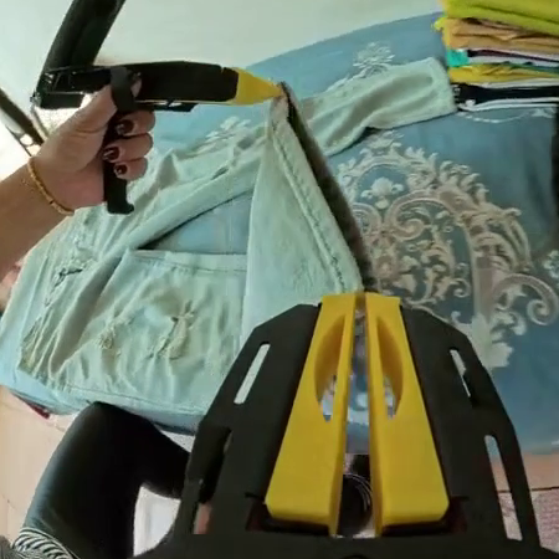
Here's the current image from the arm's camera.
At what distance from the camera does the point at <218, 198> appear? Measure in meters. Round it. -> 0.72 m
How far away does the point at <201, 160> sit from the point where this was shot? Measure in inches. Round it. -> 32 in
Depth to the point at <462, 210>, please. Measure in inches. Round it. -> 17 in
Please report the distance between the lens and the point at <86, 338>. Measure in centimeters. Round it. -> 71 cm
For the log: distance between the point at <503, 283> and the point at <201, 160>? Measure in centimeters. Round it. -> 72 cm
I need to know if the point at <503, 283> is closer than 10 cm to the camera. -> no
